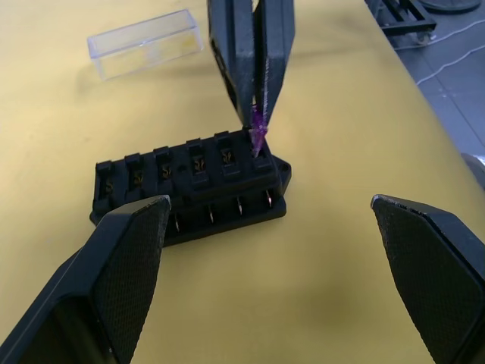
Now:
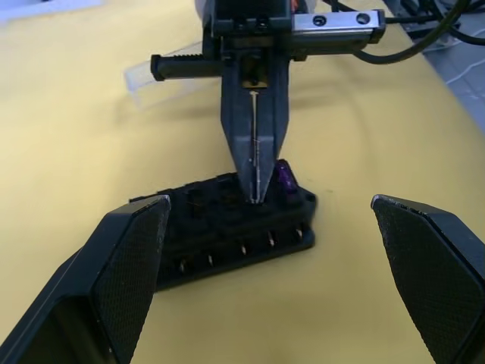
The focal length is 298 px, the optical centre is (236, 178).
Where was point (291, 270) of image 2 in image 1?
[260, 240]
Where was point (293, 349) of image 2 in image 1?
[261, 318]
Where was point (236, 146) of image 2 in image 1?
moved
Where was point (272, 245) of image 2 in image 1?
[240, 212]
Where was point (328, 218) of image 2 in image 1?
[299, 187]
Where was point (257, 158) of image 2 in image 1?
moved
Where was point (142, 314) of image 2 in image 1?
on the gripper
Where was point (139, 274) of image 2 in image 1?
on the gripper
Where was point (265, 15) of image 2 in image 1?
out of view
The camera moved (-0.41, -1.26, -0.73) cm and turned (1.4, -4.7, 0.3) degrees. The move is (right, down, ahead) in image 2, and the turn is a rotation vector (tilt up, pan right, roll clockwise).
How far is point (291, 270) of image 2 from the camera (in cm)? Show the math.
Match in image 1: (260, 240)
Lens distortion: small
Corrected for the turn = (260, 240) rotated by (-1.4, 4.7, -0.3) degrees = (285, 248)
Shift in y = 248 - 270 = -22 px
Pixels from centre = 248 - 178 = 70 px
Depth = (focal length * move down - pixels from centre * move ahead) / shift = (298 * (-1.26) - 70 * (-0.73)) / (-22) = (-375.48 - (-51.1)) / (-22) = -324.38 / (-22) = 14.7 cm
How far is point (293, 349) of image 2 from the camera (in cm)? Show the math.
Match in image 1: (261, 318)
Lens distortion: small
Corrected for the turn = (261, 318) rotated by (-1.4, 4.7, -0.3) degrees = (287, 328)
Shift in y = 328 - 349 = -21 px
Pixels from centre = 328 - 178 = 150 px
Depth = (focal length * move down - pixels from centre * move ahead) / shift = (298 * (-1.26) - 150 * (-0.73)) / (-21) = (-375.48 - (-109.5)) / (-21) = -265.98 / (-21) = 12.7 cm
